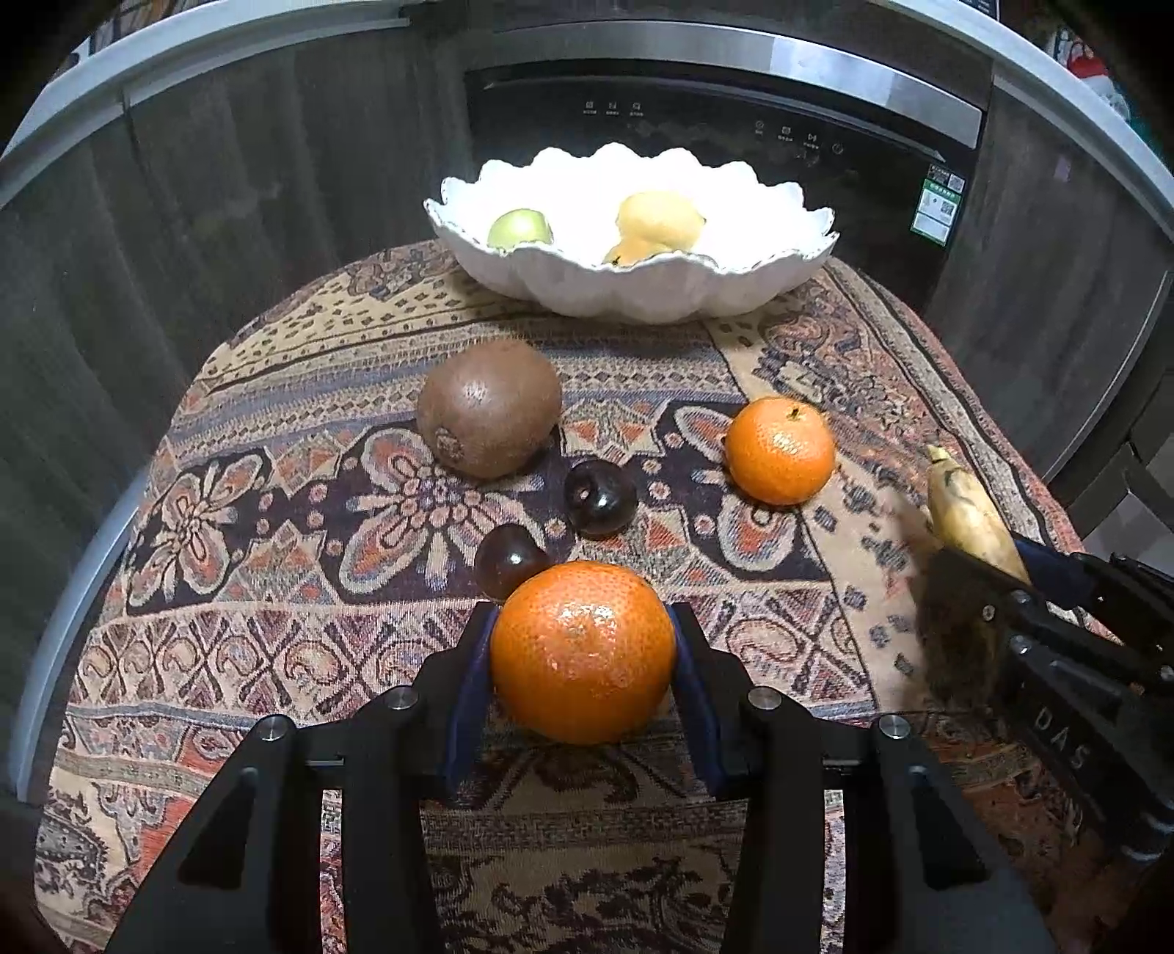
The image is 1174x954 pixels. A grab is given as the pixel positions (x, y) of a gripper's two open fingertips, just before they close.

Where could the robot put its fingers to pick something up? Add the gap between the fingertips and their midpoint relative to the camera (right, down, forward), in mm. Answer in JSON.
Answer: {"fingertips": [[702, 431], [843, 501]], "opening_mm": 69, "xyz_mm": [82, -14, 179]}

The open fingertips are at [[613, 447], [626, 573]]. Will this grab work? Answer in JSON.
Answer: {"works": true}

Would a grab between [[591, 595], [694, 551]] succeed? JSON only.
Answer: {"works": false, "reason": "misses"}

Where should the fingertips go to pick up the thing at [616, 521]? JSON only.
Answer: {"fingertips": [[538, 508], [662, 501]]}

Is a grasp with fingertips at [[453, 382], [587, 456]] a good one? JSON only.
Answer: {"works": true}

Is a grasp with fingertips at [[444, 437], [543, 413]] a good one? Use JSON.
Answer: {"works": false, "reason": "too_narrow"}

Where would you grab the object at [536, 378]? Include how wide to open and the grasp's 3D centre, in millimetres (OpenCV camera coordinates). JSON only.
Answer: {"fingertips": [[401, 448], [586, 404]], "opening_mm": 84, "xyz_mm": [-38, -32, 191]}

